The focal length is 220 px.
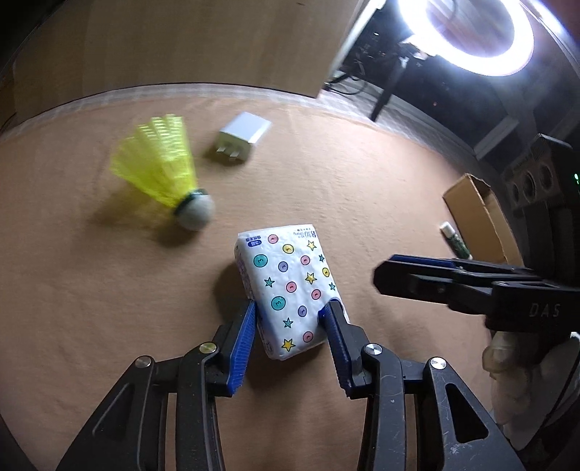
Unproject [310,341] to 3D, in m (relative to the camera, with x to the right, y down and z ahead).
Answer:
(0.011, 0.053, 0.117)

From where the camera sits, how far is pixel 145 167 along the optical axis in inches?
4.41

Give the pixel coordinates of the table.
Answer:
(90, 308)

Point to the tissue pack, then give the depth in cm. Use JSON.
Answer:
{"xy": [288, 290], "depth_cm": 12.3}

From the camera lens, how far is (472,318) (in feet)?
0.726

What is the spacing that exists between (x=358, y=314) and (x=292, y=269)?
0.075 metres

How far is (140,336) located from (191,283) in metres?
0.049

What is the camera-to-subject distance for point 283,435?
0.351ft

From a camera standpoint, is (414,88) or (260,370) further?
(414,88)

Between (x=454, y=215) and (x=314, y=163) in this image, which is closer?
(x=314, y=163)

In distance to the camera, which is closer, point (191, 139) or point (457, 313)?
point (191, 139)

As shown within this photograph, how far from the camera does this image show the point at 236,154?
0.179 metres

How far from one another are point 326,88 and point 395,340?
42.5 centimetres

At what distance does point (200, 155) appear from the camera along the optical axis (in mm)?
177

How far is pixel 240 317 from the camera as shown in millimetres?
101

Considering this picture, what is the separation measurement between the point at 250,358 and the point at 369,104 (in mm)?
505

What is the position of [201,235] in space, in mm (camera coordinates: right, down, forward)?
(-63, -8, 148)

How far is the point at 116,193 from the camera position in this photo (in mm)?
134

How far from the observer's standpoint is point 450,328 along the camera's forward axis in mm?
197
